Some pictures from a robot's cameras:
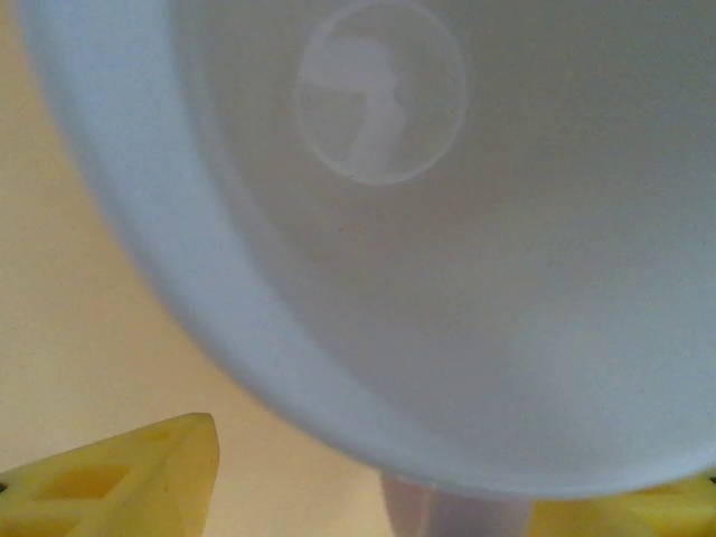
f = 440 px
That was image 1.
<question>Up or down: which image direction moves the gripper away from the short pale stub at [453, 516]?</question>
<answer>Up</answer>
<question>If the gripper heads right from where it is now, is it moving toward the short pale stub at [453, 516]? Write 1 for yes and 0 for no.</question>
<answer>1</answer>
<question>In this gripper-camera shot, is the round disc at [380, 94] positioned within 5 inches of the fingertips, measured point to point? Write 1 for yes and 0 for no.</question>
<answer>1</answer>
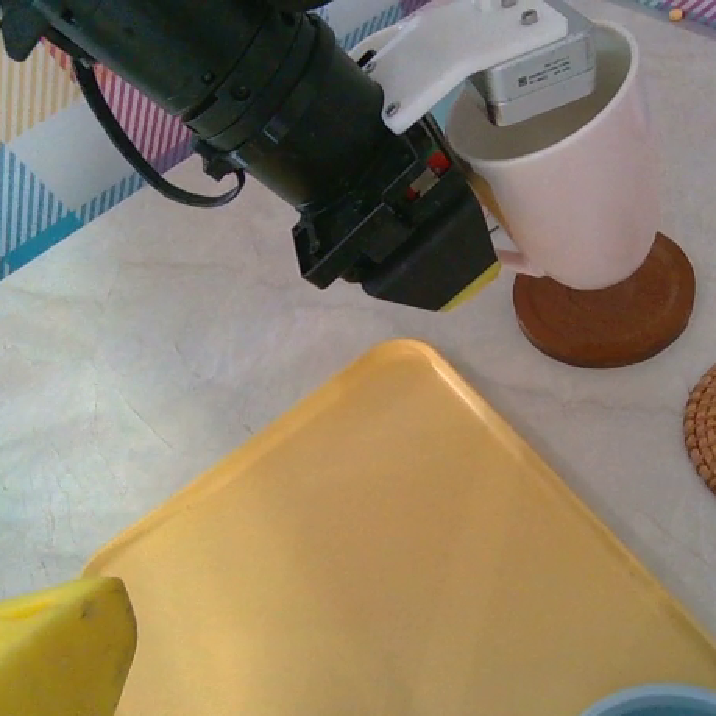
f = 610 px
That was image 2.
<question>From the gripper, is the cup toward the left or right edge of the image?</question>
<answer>Right</answer>
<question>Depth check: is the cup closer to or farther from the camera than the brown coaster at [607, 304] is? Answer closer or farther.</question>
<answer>Closer</answer>
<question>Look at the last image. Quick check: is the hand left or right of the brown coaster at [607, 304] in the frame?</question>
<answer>Left</answer>
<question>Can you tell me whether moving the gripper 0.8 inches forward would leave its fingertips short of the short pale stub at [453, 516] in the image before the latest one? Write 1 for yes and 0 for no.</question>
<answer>1</answer>
